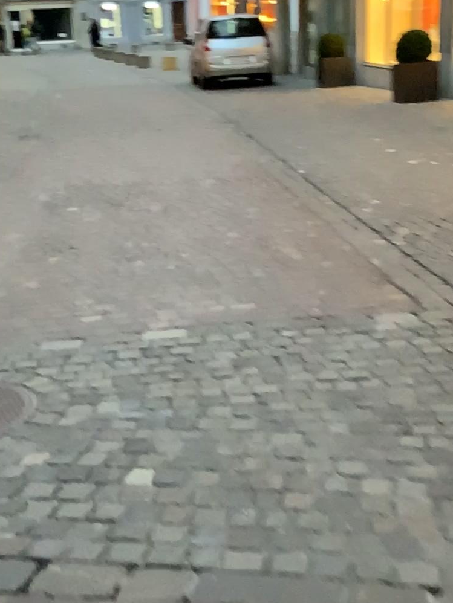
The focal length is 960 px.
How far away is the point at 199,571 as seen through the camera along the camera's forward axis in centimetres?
232

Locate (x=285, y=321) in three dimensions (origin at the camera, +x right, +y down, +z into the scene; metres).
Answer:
(0.26, 0.09, 4.23)

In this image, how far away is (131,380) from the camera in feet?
11.9

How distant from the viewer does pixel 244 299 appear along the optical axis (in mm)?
4538

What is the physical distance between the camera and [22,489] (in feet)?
9.24

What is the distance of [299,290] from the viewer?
4624 mm

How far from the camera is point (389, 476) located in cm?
276

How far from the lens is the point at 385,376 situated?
3.54 meters

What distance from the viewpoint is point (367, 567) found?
2.30 meters

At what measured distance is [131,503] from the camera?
269cm

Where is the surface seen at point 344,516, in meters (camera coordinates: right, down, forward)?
(0.32, 0.58, 2.55)
